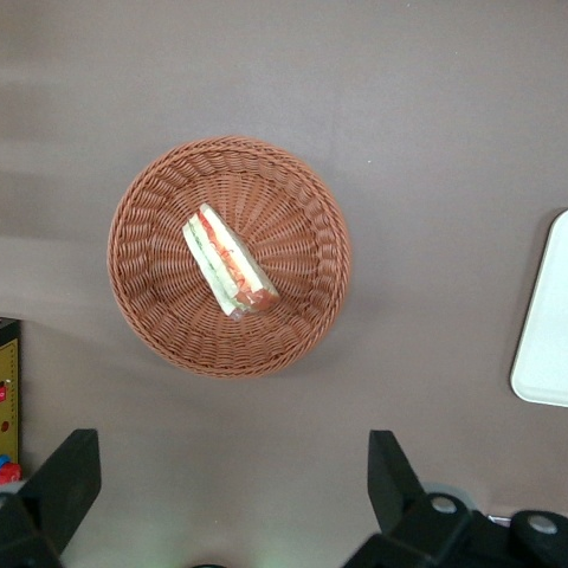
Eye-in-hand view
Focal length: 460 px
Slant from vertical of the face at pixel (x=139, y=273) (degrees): 35
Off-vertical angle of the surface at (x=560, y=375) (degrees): 88
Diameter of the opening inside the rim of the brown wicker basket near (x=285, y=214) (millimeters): 274
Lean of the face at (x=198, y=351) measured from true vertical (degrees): 35
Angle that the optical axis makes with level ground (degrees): 79
